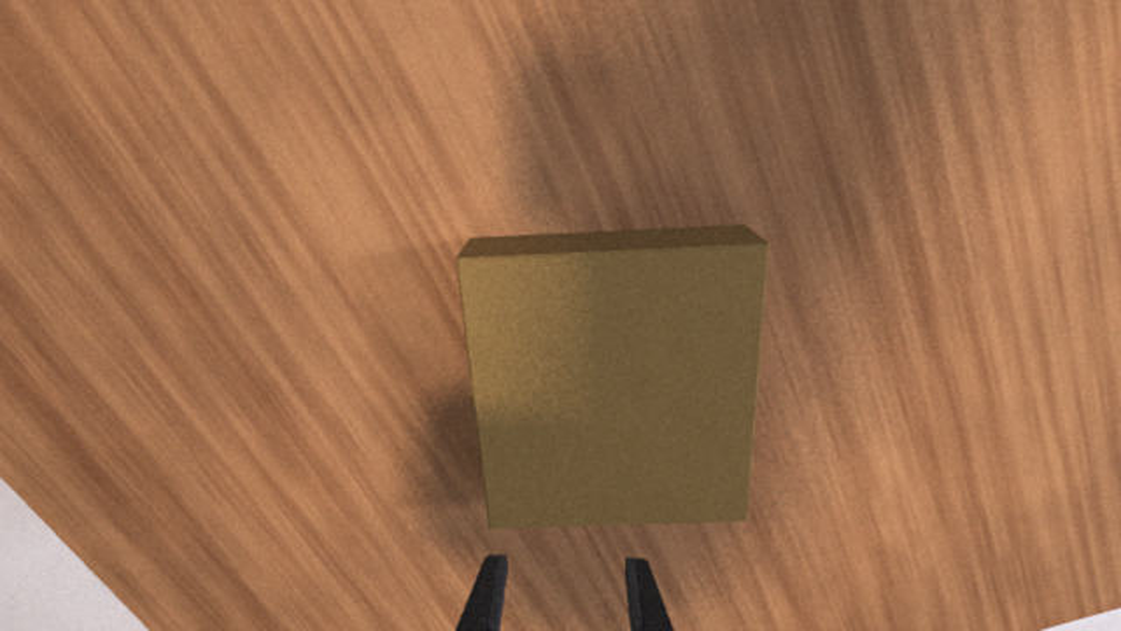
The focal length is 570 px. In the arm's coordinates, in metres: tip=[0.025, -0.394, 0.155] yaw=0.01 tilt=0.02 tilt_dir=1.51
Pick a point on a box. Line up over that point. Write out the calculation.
Box: pixel (615, 374)
Spot straight below the gripper: (568, 407)
Offset right in the image: about 0.013 m
Offset up in the image: about 0.011 m
Image right, in the arm's axes = (cos(yaw), sin(yaw)) = (cos(0.01), sin(0.01)) = (1.000, 0.010)
Image up, in the arm's axes = (-sin(yaw), cos(yaw)) = (-0.010, 1.000)
Move = offset right * image right + offset up * image up = 0.013 * (1.000, 0.010) + 0.011 * (-0.010, 1.000) = (0.013, 0.011) m
New position = tip + move = (0.025, -0.394) + (0.013, 0.011) = (0.038, -0.383) m
Distance to move = sqrt(0.013^2 + 0.011^2) = 0.017 m
Lined up before the move (within 0.02 m)? 0.017 < 0.02, so yes
